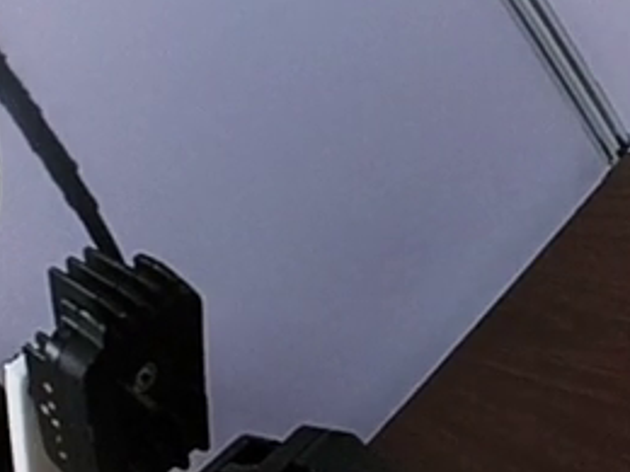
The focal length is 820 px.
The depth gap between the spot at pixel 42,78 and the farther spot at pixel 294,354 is 11.2 centimetres.
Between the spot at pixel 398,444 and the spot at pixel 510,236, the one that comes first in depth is the spot at pixel 398,444.
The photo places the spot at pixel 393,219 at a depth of 82.0 centimetres.
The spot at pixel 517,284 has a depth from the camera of 80.6 centimetres.
